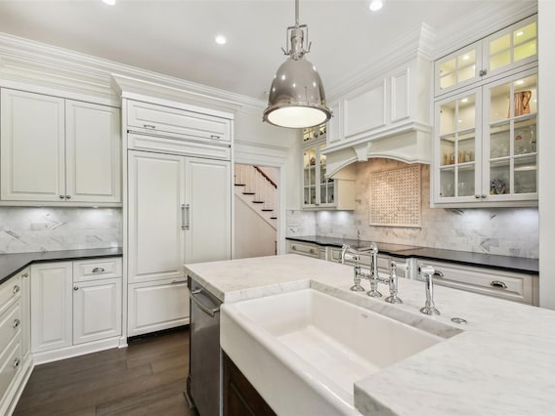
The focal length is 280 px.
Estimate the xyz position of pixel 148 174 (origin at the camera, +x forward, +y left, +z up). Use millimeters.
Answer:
(3010, 1369, 357)

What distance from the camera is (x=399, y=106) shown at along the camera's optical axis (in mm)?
2863

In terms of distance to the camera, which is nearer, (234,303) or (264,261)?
(234,303)

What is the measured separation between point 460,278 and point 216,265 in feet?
6.68

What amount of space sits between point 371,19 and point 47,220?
12.6ft

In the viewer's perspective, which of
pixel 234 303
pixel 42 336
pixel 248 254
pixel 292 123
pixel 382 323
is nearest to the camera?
pixel 382 323

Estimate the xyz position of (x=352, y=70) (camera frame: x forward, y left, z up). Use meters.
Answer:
(3.37, -0.92, 1.68)

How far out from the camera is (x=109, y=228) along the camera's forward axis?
3.39 metres

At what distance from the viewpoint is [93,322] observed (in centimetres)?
277

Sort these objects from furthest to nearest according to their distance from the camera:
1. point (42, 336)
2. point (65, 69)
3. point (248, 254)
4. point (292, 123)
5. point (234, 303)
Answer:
point (248, 254) → point (65, 69) → point (42, 336) → point (292, 123) → point (234, 303)

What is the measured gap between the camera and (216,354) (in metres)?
1.40

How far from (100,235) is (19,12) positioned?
7.13 ft

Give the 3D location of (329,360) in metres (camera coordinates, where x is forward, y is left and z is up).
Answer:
(1.24, -0.24, -0.69)

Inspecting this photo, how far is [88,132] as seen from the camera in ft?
9.92

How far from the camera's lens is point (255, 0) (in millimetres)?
2255

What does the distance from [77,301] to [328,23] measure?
3500 millimetres

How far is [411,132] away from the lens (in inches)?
110

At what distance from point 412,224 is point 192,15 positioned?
3157 mm

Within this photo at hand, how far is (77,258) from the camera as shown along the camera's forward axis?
270 centimetres

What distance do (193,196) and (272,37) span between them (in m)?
1.87

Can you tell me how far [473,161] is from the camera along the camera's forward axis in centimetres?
250

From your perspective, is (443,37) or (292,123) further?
(443,37)
